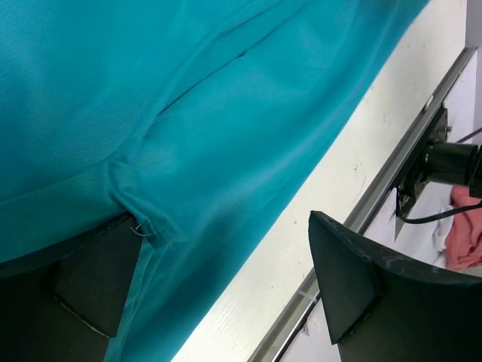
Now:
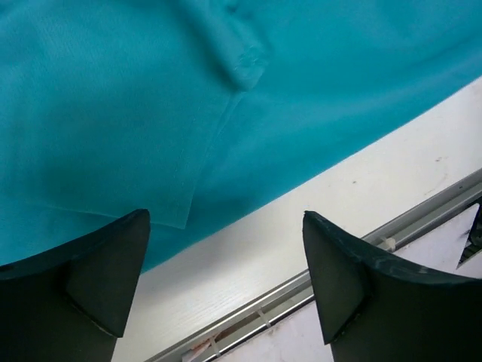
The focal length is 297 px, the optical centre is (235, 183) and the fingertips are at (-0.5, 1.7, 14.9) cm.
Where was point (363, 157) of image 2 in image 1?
[297, 199]
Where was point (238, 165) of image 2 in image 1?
[184, 265]
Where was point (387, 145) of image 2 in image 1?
[314, 178]
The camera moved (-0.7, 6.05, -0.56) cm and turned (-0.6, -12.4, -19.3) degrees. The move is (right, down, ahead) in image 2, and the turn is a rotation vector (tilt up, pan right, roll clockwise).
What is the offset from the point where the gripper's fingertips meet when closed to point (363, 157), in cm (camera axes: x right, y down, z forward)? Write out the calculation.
In image 1: (297, 199)
Lens distortion: small
With the camera's turn undone = (297, 199) rotated by (0.6, 12.4, 19.3) degrees = (358, 229)
Parallax in y = 229 - 157 = 72 px
Pixels from centre = 229 - 183 = 46 px
Depth = (focal length * move down - pixels from centre * move ahead) / parallax = (297 * 6.05 - 46 * (-0.56)) / 72 = (1796.85 - (-25.76)) / 72 = 1822.61 / 72 = 25.3 cm
Right of the camera = (x - centre x) * depth / focal length = (363 - 235) * 25.3 / 297 = 10.9 cm
Down from the camera = (y - centre y) * depth / focal length = (157 - 183) * 25.3 / 297 = -2.2 cm
Offset = (right, down, depth) - fingertips = (10.9, -2.2, 25.3) - (-0.5, 1.7, 14.9) = (11.4, -3.9, 10.4) cm
Between the fingers? no
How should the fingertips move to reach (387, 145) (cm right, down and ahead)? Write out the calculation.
In image 1: (314, 178)
Lens distortion: small
With the camera's turn undone = (314, 178) rotated by (0.6, 12.4, 19.3) degrees = (384, 214)
Parallax in y = 214 - 145 = 69 px
Pixels from centre = 214 - 183 = 31 px
Depth = (focal length * move down - pixels from centre * move ahead) / parallax = (297 * 6.05 - 31 * (-0.56)) / 69 = (1796.85 - (-17.36)) / 69 = 1814.21 / 69 = 26.3 cm
Right of the camera ≈ 13.6 cm
Down from the camera ≈ -3.5 cm
Offset = (right, down, depth) - fingertips = (13.6, -3.5, 26.3) - (-0.5, 1.7, 14.9) = (14.1, -5.2, 11.4) cm
Between the fingers? no
